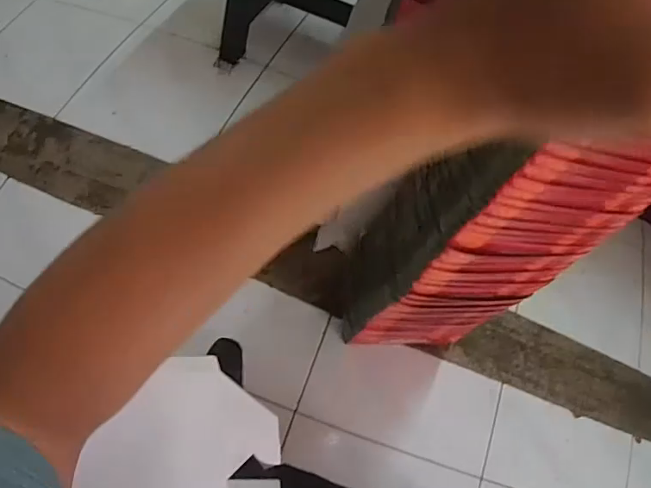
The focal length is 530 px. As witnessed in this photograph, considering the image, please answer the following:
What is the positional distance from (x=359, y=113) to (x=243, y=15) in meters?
0.869

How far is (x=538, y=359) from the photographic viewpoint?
2.702 ft

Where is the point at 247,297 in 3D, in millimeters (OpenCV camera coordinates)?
(-110, 74, 740)

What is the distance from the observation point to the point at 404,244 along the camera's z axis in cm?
55.0

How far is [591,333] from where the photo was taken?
87.4 centimetres

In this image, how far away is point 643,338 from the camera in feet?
2.949

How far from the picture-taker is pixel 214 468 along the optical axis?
0.466 m

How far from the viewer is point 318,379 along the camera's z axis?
723 mm

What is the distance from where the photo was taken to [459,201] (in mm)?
437

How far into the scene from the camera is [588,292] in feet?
2.979

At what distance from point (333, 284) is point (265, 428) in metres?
0.318

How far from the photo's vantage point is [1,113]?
81.9cm

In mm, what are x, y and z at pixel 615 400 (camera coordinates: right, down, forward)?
(524, 275, 824)

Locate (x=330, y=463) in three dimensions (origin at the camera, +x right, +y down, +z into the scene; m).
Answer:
(0.003, 0.288, 0.658)
